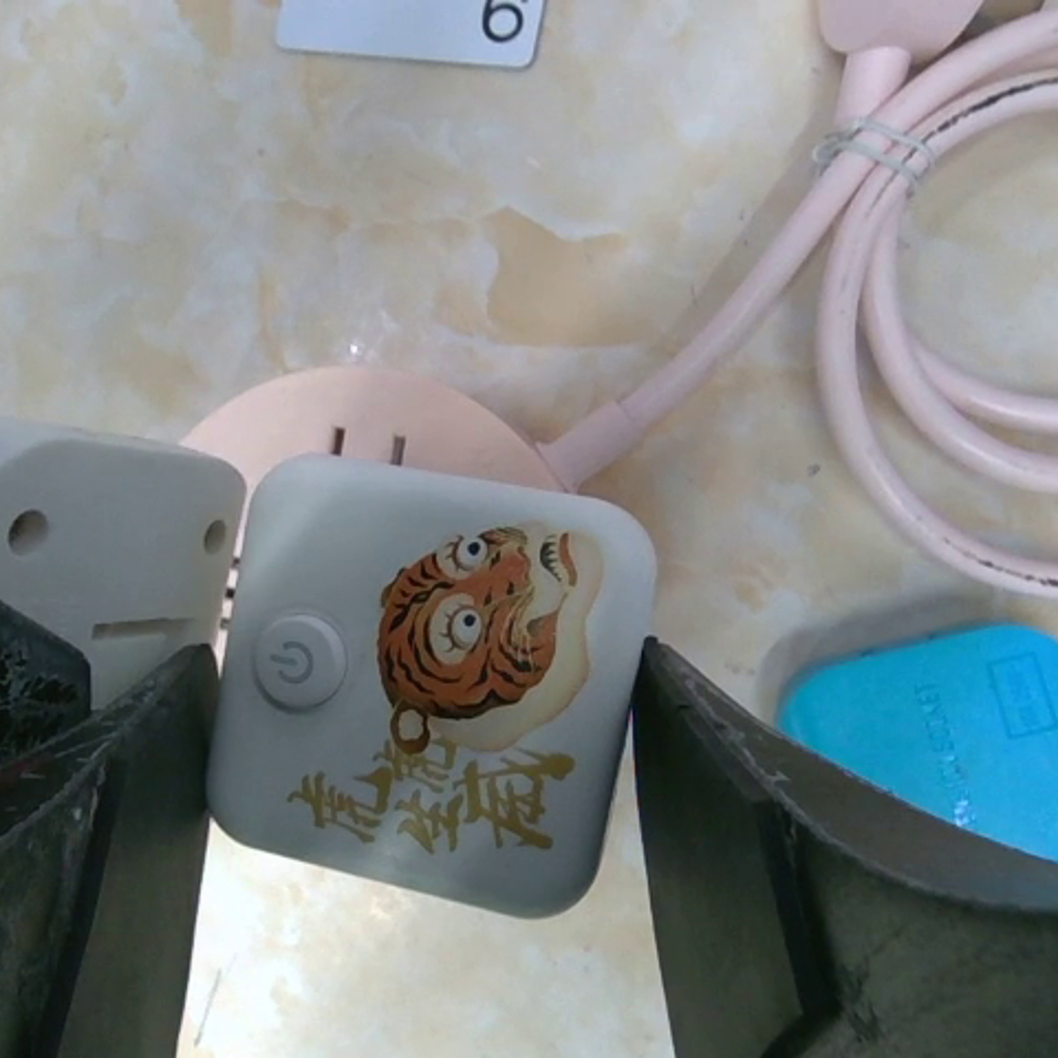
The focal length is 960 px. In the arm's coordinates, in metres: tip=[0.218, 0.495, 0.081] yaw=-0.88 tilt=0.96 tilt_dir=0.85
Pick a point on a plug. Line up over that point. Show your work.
Plug: pixel (82, 519)
Going straight down, the gripper lands at: (431, 666)
Gap right in the image ≈ -0.036 m
Gap up in the image ≈ 0.021 m
Image right, in the arm's axes = (cos(yaw), sin(yaw)) = (cos(-0.88), sin(-0.88)) = (0.637, -0.771)
Image up, in the arm's axes = (-sin(yaw), cos(yaw)) = (0.771, 0.637)
Move = gap right * image right + gap up * image up = -0.036 * (0.637, -0.771) + 0.021 * (0.771, 0.637) = (-0.007, 0.041) m
New position = tip + move = (0.218, 0.495) + (-0.007, 0.041) = (0.211, 0.536) m
Length of the move = sqrt((-0.007)^2 + 0.041^2) = 0.042 m
Already lined up (within 0.02 m)? 0.042 >= 0.02, so no
